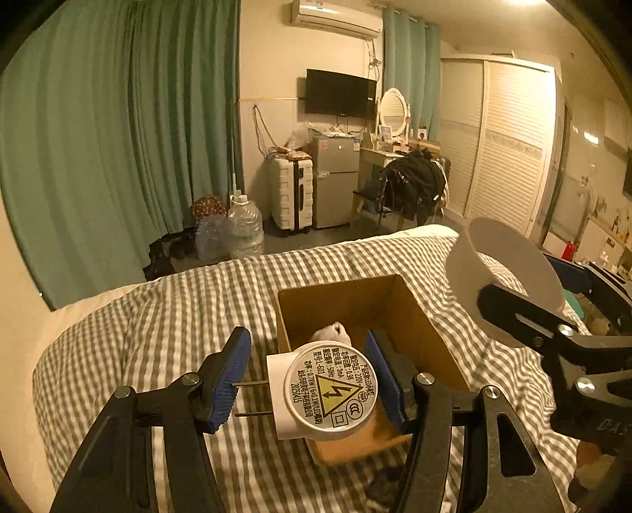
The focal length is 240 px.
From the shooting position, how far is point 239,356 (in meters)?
0.102

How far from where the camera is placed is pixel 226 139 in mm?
1828

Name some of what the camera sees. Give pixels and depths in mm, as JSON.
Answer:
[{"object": "grey checked bed cover", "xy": [158, 335], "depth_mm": 285}, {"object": "open cardboard box", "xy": [414, 327], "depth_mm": 316}]

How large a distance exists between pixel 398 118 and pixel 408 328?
8.319ft

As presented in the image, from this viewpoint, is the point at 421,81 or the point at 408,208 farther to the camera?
the point at 421,81

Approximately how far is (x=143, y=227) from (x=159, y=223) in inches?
8.67

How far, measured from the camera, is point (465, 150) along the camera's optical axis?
203.8cm

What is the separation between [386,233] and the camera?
2.050m

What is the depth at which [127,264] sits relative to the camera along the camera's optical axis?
1.173 metres

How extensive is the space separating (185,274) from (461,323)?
542 millimetres

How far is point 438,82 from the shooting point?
75.15 inches

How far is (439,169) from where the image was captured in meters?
1.295

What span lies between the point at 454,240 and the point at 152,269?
1.805 metres

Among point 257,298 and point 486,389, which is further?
point 257,298

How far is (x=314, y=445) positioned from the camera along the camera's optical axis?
0.608 feet

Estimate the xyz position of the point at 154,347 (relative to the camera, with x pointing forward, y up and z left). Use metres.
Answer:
(0.264, -0.103, 0.203)

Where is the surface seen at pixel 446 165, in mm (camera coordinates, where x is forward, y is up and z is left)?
(2148, 1133, -1509)

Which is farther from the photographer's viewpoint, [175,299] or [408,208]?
[408,208]
